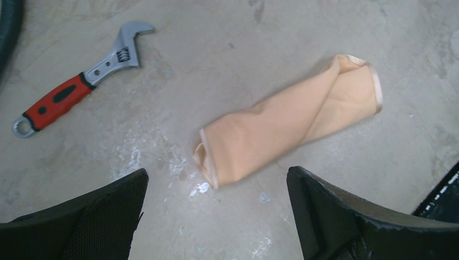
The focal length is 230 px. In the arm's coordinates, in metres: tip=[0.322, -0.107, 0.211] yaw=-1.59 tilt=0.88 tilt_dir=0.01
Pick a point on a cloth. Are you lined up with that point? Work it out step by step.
Cloth: pixel (326, 103)
Where the gripper would land if lowered straight down: (230, 156)
Gap right in the picture ≈ 0.132 m
Gap up in the picture ≈ 0.074 m
Picture right, in the arm's axes = (cos(yaw), sin(yaw)) = (cos(-1.59), sin(-1.59)) = (-0.019, -1.000)
Picture up, in the arm's axes = (-sin(yaw), cos(yaw)) = (1.000, -0.019)
Move = gap right * picture right + gap up * picture up = 0.132 * (-0.019, -1.000) + 0.074 * (1.000, -0.019) = (0.071, -0.133) m
Target = tip + move = (0.322, -0.107) + (0.071, -0.133) = (0.393, -0.240) m
Distance to move = sqrt(0.071^2 + (-0.133)^2) = 0.151 m
Lined up (within 0.02 m)? 0.151 >= 0.02, so no
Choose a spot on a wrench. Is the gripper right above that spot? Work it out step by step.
Wrench: pixel (64, 97)
Where the gripper would land if lowered straight down: (230, 156)
Gap right in the picture ≈ -0.243 m
Gap up in the picture ≈ 0.084 m
Picture right, in the arm's axes = (cos(yaw), sin(yaw)) = (cos(-1.59), sin(-1.59)) = (-0.019, -1.000)
Picture up, in the arm's axes = (-sin(yaw), cos(yaw)) = (1.000, -0.019)
Move = gap right * picture right + gap up * picture up = -0.243 * (-0.019, -1.000) + 0.084 * (1.000, -0.019) = (0.089, 0.241) m
Target = tip + move = (0.322, -0.107) + (0.089, 0.241) = (0.411, 0.134) m
Distance to move = sqrt(0.089^2 + 0.241^2) = 0.257 m
Lined up (within 0.02 m)? 0.257 >= 0.02, so no
